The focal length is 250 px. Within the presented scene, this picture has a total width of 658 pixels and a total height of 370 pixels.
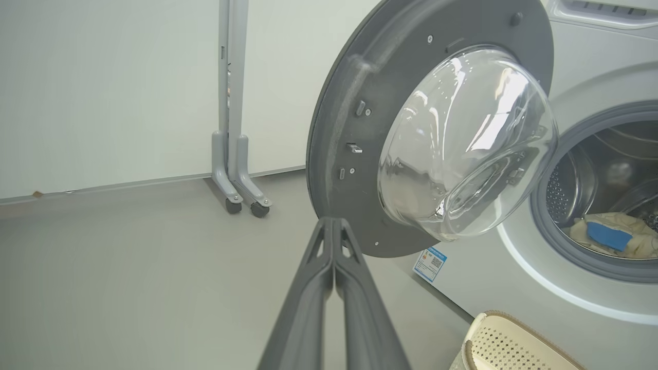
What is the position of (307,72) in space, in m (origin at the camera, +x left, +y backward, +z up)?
(0.075, -0.853, 0.431)

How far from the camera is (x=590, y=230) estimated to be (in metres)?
0.534

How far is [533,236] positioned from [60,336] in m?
0.957

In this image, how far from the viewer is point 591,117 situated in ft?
1.426

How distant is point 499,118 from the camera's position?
0.297 metres

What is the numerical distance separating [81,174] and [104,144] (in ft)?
0.344

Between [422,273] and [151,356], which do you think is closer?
[151,356]

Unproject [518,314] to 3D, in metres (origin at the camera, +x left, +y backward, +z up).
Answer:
(-0.449, -0.578, -0.277)

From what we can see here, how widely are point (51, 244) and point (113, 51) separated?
48.3cm

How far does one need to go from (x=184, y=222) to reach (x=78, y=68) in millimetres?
448

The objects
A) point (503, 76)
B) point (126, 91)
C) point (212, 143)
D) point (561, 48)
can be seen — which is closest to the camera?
point (503, 76)

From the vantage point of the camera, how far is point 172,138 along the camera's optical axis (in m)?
0.730

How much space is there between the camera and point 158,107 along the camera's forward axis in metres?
0.666

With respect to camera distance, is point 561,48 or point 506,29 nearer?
point 506,29

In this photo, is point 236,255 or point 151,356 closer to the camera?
point 151,356

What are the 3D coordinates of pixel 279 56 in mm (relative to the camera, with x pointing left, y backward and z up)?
(155, -767, 439)

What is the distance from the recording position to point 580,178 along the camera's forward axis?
70.1 cm

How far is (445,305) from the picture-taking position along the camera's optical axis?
2.346ft

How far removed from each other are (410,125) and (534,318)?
58.2 centimetres

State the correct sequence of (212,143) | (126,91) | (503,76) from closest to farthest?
(503,76) → (126,91) → (212,143)

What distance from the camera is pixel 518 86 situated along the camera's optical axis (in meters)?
0.295

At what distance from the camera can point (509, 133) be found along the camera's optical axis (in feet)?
1.002

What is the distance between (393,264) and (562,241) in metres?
0.431
